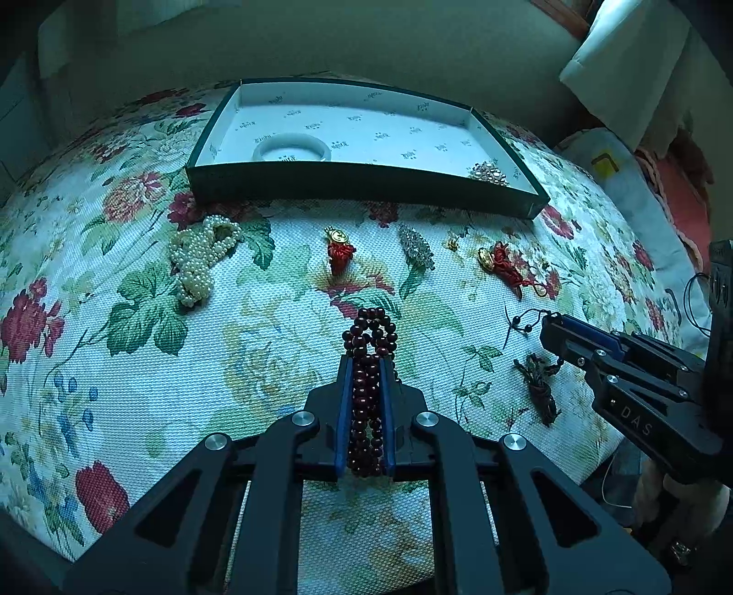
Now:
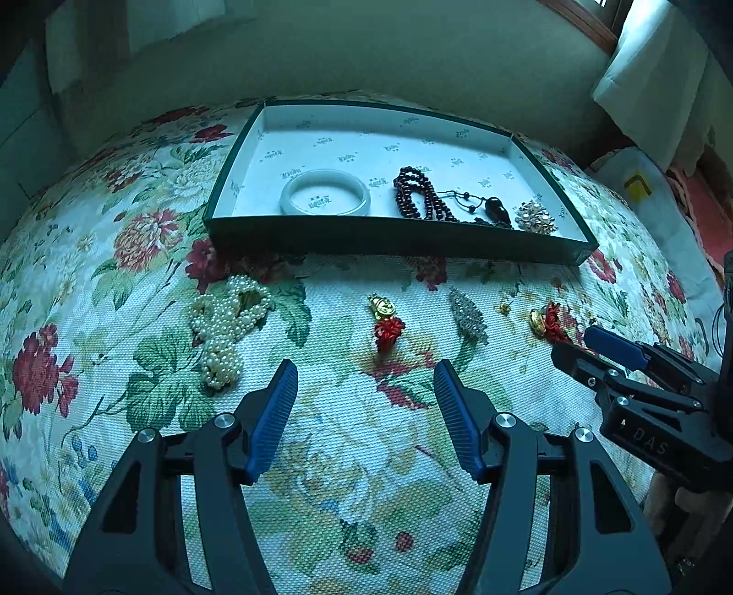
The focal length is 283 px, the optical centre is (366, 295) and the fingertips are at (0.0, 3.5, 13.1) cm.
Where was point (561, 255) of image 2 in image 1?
[512, 207]
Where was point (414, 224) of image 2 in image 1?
[369, 168]
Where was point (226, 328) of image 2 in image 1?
[201, 253]
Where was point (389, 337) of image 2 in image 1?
[341, 257]
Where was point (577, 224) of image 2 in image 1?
[529, 182]
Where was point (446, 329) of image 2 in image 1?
[396, 258]
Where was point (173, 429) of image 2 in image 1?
[148, 348]
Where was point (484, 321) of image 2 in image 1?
[429, 250]
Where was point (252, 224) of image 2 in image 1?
[227, 171]
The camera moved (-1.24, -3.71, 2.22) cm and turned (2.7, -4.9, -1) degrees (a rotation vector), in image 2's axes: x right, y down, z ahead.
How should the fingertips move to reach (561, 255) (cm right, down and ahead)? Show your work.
Match in image 1: (512, 207)
Lens distortion: too large to triangulate
Estimated depth ~ 21.0 cm
Right of the camera ~ 17.7 cm
Down from the camera ~ -3.7 cm
From the fingertips = (right, down, depth) - fingertips = (17.7, -3.7, 21.0) - (0.0, 3.5, 13.1) = (17.7, -7.2, 7.9) cm
Would the fingertips close on that exact spot? no
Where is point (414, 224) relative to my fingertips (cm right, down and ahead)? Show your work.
Match in image 1: (369, 168)
Lens distortion: too large to triangulate
Estimated depth ~ 16.7 cm
Right of the camera ~ 3.0 cm
Down from the camera ~ -4.3 cm
From the fingertips = (right, down, depth) - fingertips = (3.0, -4.3, 16.7) - (0.0, 3.5, 13.1) = (3.0, -7.8, 3.6) cm
Would the fingertips close on that exact spot? no
